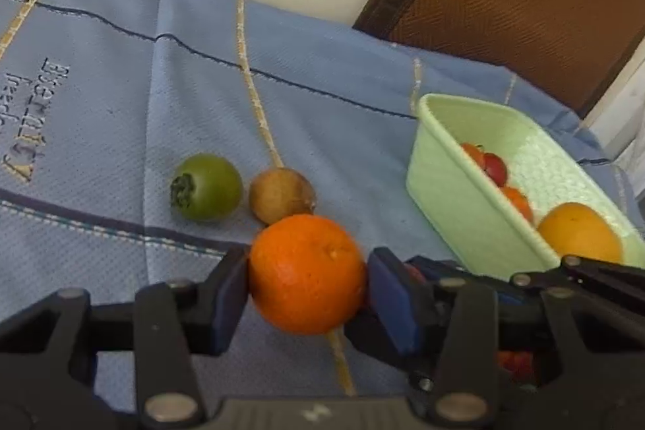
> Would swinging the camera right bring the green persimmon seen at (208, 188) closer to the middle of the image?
No.
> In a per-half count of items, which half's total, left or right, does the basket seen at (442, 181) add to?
Right.
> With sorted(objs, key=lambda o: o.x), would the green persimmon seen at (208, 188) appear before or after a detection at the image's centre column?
Before.
